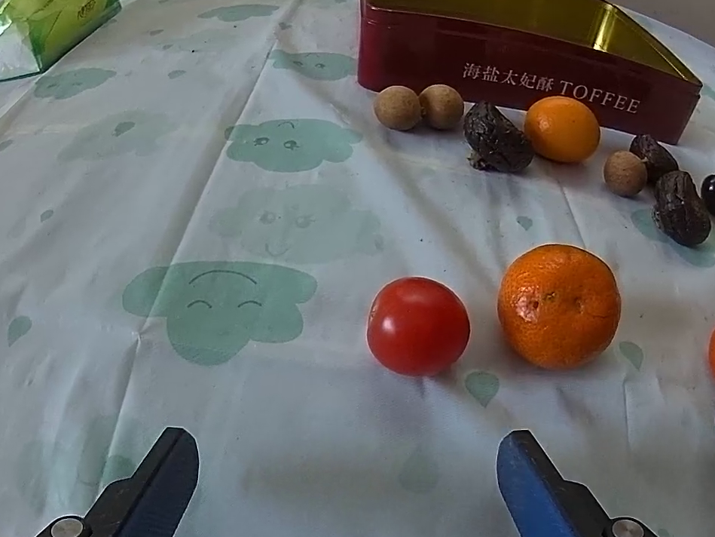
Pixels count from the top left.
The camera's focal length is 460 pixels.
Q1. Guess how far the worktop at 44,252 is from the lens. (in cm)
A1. Its depth is about 17.0 cm.

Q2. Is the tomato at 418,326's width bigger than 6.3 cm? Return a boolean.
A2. False

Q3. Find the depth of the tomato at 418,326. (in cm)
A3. I'd estimate 13.0 cm.

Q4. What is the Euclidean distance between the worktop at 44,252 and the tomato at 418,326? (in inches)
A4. It's about 6.3 in.

